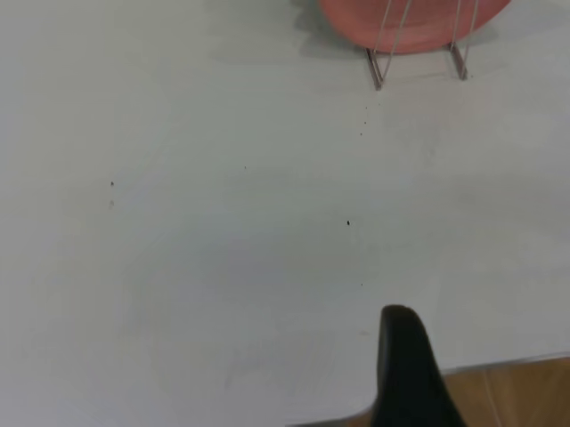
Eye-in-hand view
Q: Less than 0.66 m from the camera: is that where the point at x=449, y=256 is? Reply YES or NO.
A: YES
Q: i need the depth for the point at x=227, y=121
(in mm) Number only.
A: 532
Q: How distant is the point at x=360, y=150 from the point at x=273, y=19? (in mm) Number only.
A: 190
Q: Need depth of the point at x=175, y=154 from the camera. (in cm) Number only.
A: 51.6
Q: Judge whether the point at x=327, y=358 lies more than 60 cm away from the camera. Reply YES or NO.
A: NO
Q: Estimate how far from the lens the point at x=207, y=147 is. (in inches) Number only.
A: 20.4
